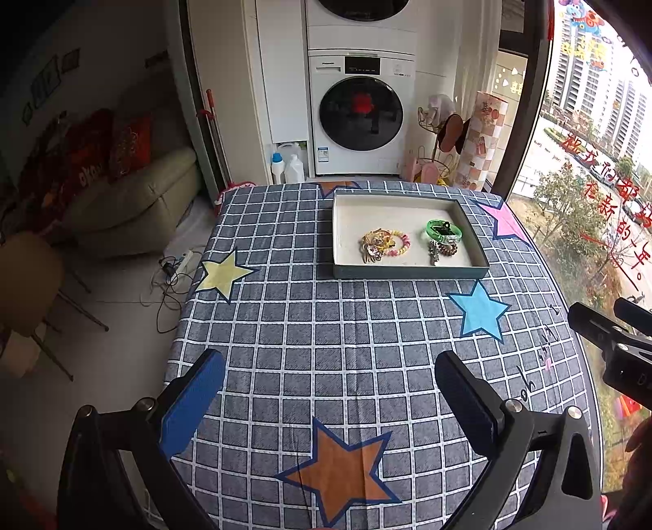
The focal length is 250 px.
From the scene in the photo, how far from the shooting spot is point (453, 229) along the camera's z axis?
1.529 ft

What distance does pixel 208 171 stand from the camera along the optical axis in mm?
1210

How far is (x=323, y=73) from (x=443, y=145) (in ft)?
2.535

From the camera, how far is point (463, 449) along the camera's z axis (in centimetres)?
24.6

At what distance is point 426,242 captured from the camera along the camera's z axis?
468 mm

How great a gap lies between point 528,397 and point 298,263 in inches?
18.36

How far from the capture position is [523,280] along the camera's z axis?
40.7cm

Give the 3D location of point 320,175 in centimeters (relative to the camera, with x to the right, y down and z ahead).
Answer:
(-5.6, -70.4, 162.2)

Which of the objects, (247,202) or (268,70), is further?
(268,70)

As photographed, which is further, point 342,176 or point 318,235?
point 342,176

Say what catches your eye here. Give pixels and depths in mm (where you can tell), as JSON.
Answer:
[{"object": "pink-and-yellow bead bracelet", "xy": [401, 243]}, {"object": "sofa", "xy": [135, 196], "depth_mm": 830}, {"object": "brown coil hair tie", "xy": [446, 249]}, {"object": "washing machine", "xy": [361, 116], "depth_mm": 1235}, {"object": "grey checked cloth", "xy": [326, 326], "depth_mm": 373}, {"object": "shallow grey-green tray", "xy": [408, 272], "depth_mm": 407}]

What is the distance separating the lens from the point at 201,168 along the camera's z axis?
1213mm

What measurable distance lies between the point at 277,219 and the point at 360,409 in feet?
1.341

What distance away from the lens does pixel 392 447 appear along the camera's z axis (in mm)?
261

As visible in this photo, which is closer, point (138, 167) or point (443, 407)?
point (443, 407)

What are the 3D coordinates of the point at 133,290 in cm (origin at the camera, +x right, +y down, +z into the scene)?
(-108.0, 6.7, 108.8)

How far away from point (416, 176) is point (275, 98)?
990 millimetres

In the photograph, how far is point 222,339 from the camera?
36.1cm
